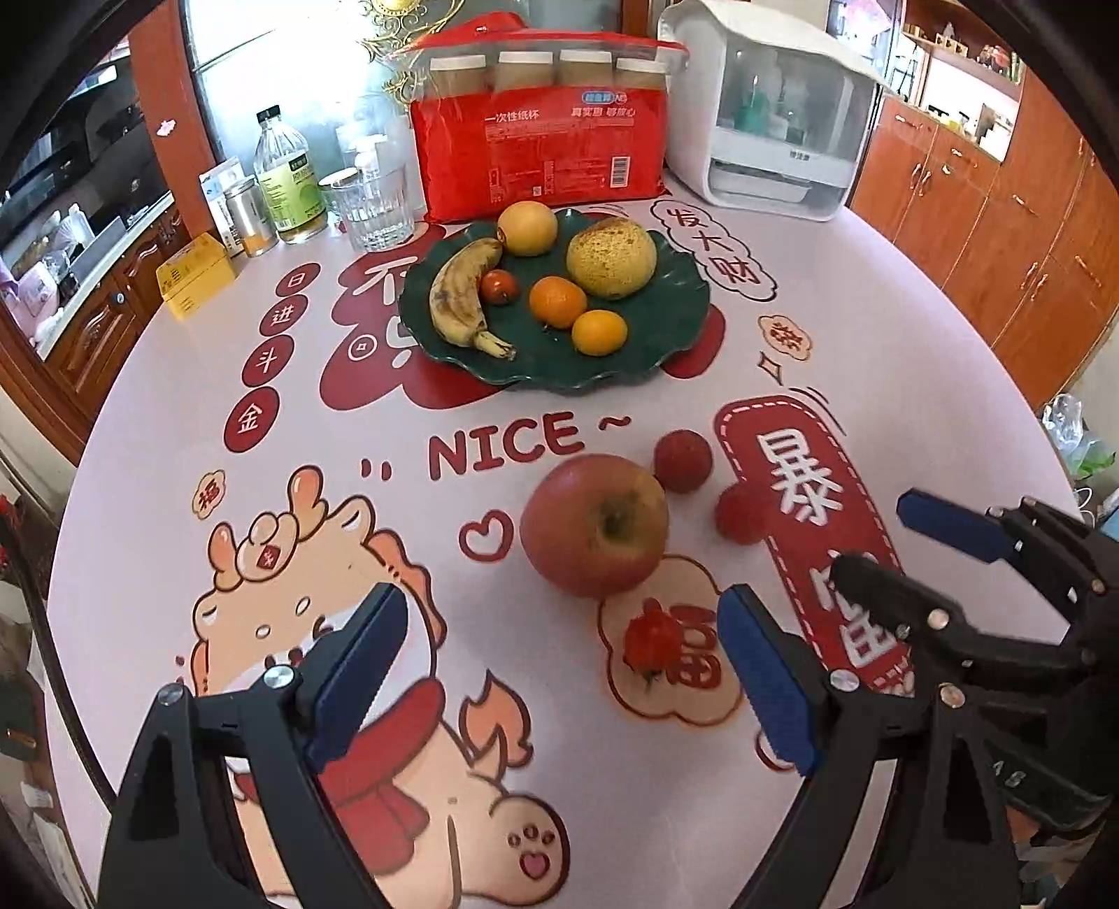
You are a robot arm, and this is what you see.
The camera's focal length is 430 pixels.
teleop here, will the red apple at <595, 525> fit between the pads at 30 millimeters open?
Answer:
No
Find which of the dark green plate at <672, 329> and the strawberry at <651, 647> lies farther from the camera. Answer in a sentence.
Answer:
I think the dark green plate.
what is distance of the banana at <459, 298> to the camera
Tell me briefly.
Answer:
Close to 264 millimeters.
